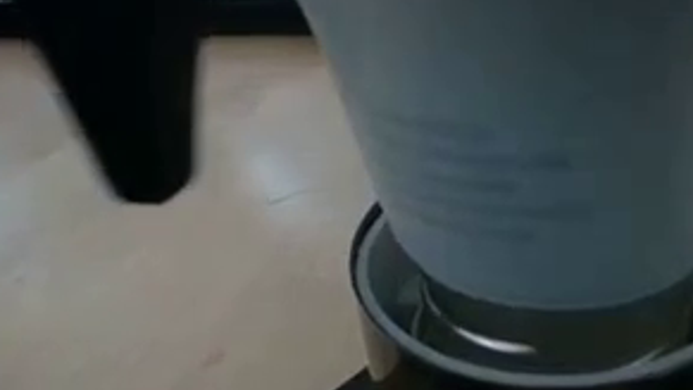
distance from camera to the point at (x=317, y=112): 0.306 meters
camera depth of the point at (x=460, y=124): 0.054 meters
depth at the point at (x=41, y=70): 0.407 meters
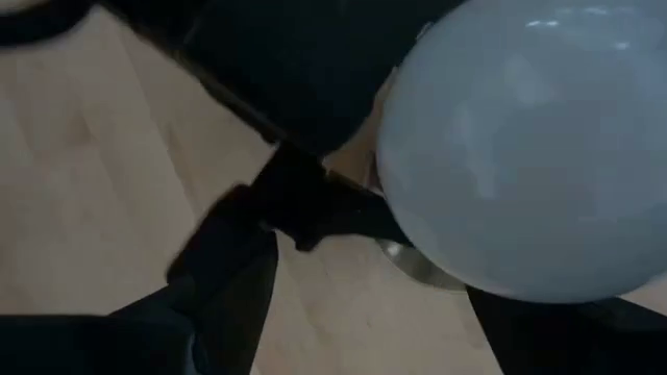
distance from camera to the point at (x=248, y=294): 0.083 meters
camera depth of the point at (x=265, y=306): 0.095 meters
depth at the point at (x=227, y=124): 0.213 meters
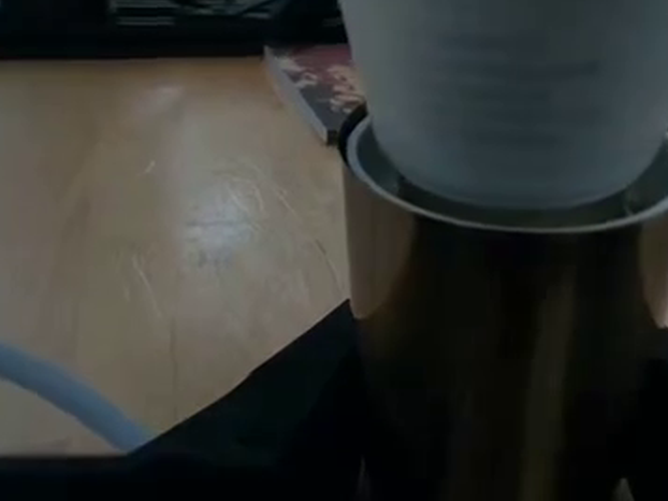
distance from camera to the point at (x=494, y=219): 0.061 meters
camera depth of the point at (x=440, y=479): 0.078 meters
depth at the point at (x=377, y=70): 0.060 meters
